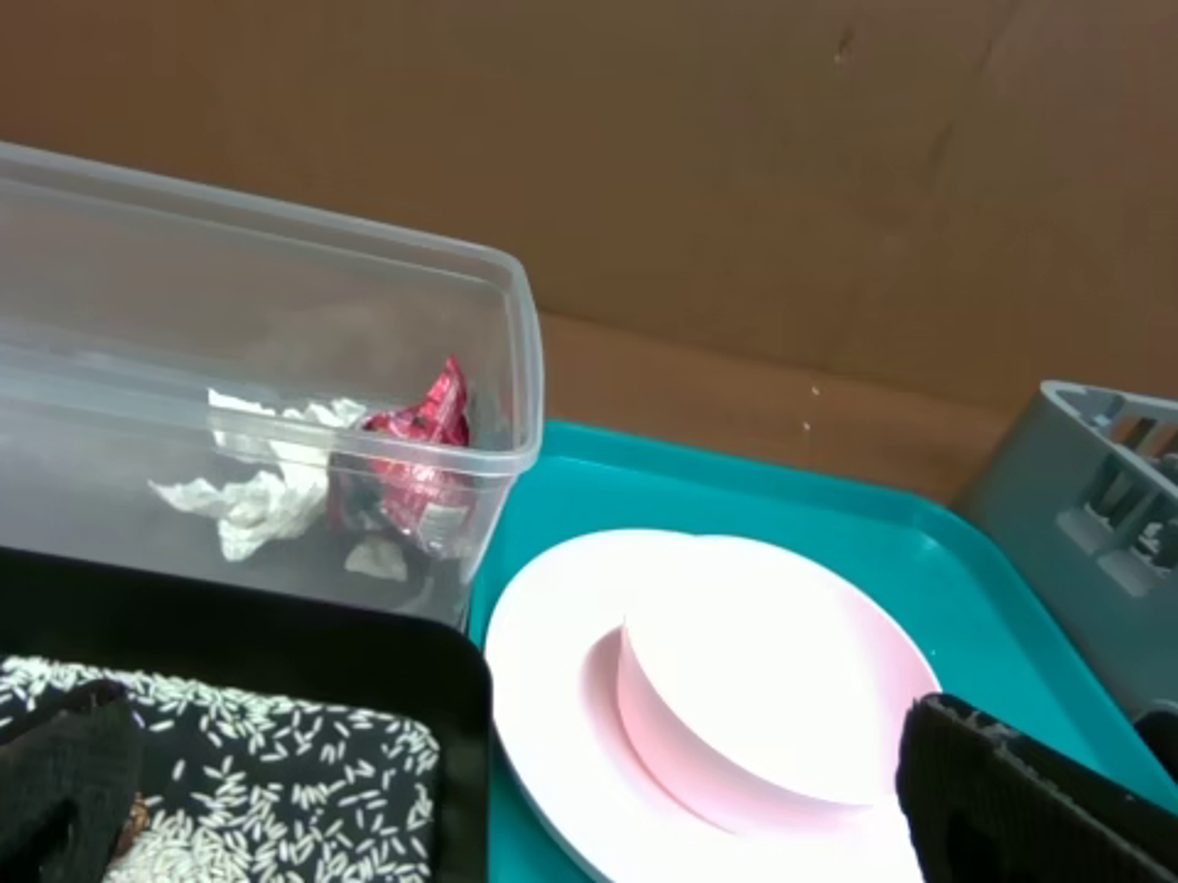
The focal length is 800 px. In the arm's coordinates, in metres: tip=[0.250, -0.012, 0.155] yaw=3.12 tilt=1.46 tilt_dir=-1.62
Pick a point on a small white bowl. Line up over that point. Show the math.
Small white bowl: pixel (774, 673)
Where the gripper would land: below the image
Offset right in the image: about 0.125 m
Offset up in the image: about 0.137 m
Image right, in the arm's axes = (cos(yaw), sin(yaw)) = (cos(3.12), sin(3.12)) = (-1.000, 0.022)
Image up, in the arm's axes = (-sin(yaw), cos(yaw)) = (-0.022, -1.000)
Move = offset right * image right + offset up * image up = 0.125 * (-1.000, 0.022) + 0.137 * (-0.022, -1.000) = (-0.128, -0.134) m
Target = tip + move = (0.250, -0.012) + (-0.128, -0.134) = (0.122, -0.146) m
Length of the move = sqrt((-0.128)^2 + (-0.134)^2) = 0.185 m
Lined up before the move (within 0.02 m)? 0.185 >= 0.02, so no
